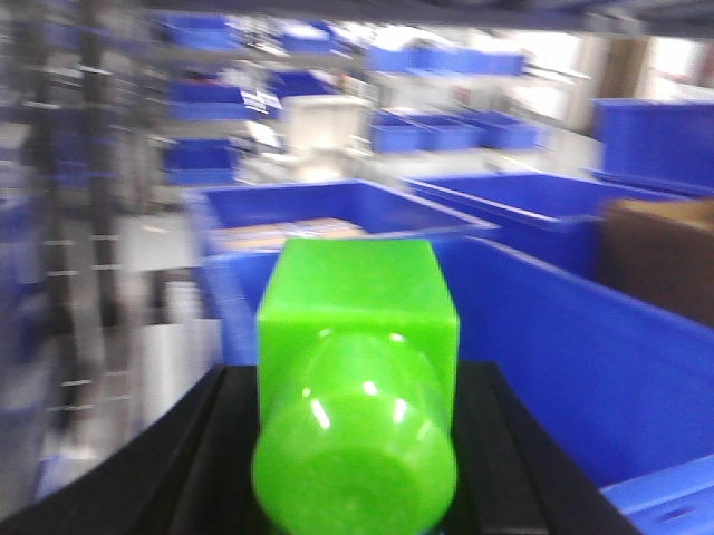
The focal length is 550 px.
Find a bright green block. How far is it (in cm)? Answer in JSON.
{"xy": [357, 302], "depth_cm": 9.1}
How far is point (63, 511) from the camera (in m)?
0.069
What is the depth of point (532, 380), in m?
0.567
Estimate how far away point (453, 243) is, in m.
0.674
